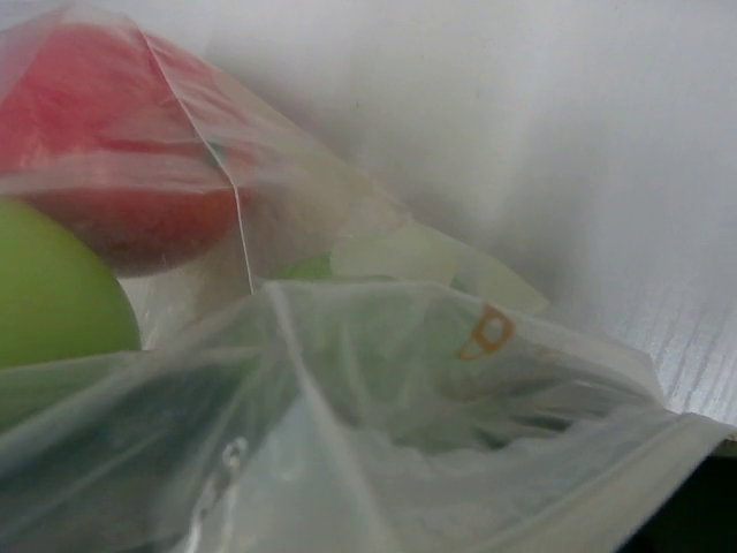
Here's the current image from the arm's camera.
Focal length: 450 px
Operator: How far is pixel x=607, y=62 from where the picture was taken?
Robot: 14.0 cm
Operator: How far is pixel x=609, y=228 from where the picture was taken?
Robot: 13.9 cm
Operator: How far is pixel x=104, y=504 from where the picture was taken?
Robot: 6.2 cm
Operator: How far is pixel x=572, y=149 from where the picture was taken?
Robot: 14.2 cm
